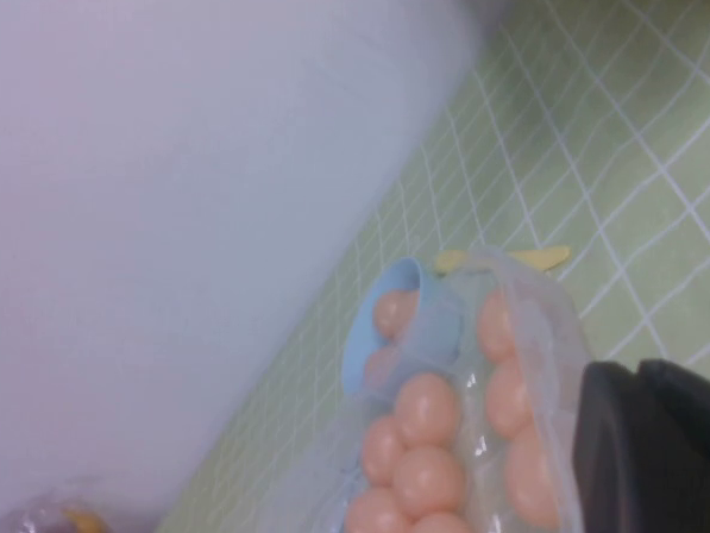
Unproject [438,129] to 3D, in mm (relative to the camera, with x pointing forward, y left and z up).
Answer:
(775, -89, 148)

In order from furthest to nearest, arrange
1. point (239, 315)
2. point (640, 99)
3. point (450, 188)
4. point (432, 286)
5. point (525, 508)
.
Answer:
1. point (239, 315)
2. point (450, 188)
3. point (432, 286)
4. point (640, 99)
5. point (525, 508)

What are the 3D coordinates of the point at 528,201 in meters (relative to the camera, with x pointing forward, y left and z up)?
(0.530, -0.127, 0.048)

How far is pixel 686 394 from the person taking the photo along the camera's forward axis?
0.328 ft

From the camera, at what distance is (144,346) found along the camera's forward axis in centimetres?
95.6

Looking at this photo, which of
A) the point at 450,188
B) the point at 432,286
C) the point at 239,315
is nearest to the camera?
the point at 432,286

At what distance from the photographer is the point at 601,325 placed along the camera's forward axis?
400 mm

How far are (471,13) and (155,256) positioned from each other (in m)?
0.455

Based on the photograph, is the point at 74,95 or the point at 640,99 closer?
the point at 640,99

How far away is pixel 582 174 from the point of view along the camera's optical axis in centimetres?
47.9

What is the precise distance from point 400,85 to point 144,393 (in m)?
0.559

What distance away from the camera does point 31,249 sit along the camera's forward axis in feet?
2.782

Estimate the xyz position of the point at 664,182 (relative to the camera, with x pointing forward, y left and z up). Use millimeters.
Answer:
(402, -171, 46)

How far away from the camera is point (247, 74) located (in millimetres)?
747

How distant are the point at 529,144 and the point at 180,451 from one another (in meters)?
0.759

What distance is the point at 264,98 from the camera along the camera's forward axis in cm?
76.4

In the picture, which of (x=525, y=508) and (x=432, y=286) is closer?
(x=525, y=508)

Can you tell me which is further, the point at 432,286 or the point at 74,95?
the point at 74,95

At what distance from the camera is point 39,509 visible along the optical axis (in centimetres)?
111.4

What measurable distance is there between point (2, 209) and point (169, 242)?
18.3cm

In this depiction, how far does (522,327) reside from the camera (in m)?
0.360

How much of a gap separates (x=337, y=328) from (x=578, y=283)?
41.9 centimetres

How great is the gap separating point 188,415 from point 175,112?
0.476 meters
